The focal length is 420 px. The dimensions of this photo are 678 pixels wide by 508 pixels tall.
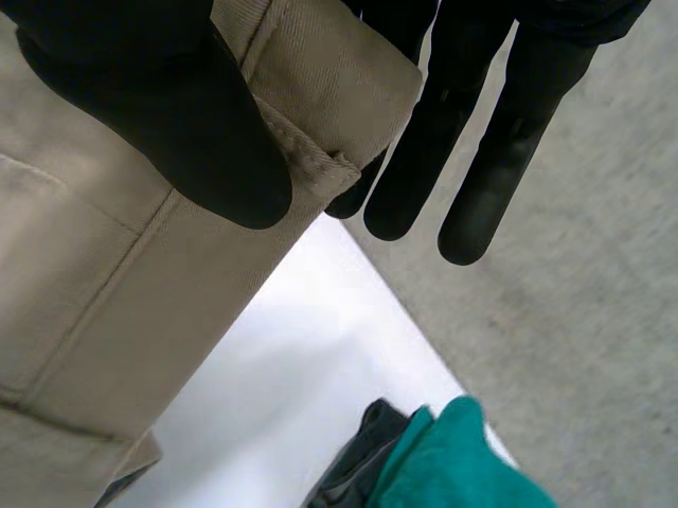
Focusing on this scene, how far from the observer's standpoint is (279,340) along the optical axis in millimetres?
450

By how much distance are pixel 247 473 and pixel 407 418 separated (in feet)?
0.58

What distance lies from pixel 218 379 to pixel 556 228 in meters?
0.48

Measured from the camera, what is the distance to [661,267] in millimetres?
523

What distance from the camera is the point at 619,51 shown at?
1.662 feet

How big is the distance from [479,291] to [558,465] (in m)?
0.29

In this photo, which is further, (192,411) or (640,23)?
(640,23)

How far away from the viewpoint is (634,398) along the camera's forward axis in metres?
0.56

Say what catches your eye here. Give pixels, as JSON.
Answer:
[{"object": "teal cloth", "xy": [456, 466]}]

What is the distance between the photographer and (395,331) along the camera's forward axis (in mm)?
638

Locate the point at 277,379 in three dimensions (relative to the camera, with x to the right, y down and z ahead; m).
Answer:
(-0.058, 0.128, 0.415)

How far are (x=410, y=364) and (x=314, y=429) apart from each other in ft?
0.78

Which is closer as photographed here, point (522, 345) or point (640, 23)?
point (640, 23)

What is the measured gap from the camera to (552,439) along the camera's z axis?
0.62 metres

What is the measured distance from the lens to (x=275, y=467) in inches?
14.04

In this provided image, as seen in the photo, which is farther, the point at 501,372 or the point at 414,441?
the point at 501,372

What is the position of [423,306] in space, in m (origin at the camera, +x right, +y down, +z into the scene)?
(0.145, 0.092, 0.690)

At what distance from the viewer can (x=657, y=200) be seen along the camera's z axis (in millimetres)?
514
